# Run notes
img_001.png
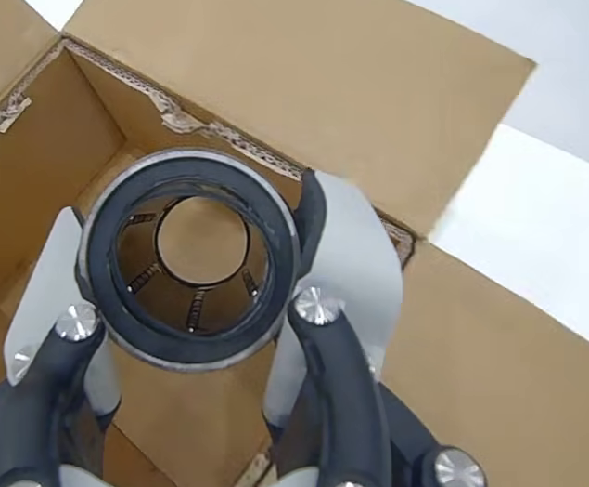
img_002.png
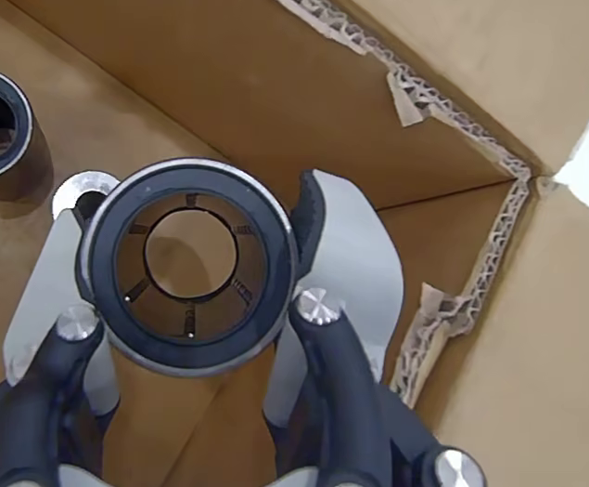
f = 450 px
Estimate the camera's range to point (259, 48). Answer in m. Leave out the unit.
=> 0.163
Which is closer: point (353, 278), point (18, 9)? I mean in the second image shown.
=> point (353, 278)
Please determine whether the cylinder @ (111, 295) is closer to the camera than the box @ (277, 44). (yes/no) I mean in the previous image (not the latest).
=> Yes.
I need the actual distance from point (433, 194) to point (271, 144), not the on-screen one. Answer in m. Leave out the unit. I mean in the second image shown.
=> 0.084
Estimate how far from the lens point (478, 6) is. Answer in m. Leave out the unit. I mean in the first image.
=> 1.316
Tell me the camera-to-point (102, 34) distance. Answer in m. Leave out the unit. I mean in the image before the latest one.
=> 0.298
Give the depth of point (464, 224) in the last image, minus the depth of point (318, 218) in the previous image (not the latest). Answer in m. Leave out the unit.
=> 0.068
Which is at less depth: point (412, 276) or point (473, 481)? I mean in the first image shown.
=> point (473, 481)
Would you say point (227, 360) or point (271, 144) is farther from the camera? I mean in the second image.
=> point (271, 144)
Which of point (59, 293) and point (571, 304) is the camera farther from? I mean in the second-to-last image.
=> point (571, 304)
